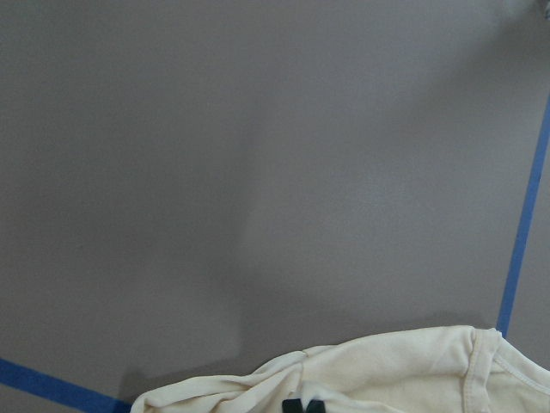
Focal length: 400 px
Question: Need depth of the shirt at pixel [388, 379] from the camera. Reply in plain English.
Answer: The shirt at pixel [388, 379] sits about 23.6 cm away.

Question: distance camera point [407, 124]
Reply in plain English.
Answer: I'd estimate 27.5 cm.

Question: How much farther from the viewer is point [393, 138] than point [233, 169]? Reply in plain English.
Answer: I'd say 3.7 cm.

Question: Where along the depth axis is point [345, 200], counting from the camera? Reply in plain English.
Answer: That's 25.1 cm.

Question: Camera distance of point [210, 13]? Reply in plain English.
Answer: Maybe 24.4 cm.

Question: Using depth, how far is point [279, 70] from the shirt at pixel [388, 379]? Reply in plain English.
Answer: Straight line: 19.8 cm.

Question: Tell me the distance from the viewpoint to point [279, 70]. Reply in plain English.
Answer: Point [279, 70] sits about 25.2 cm away.

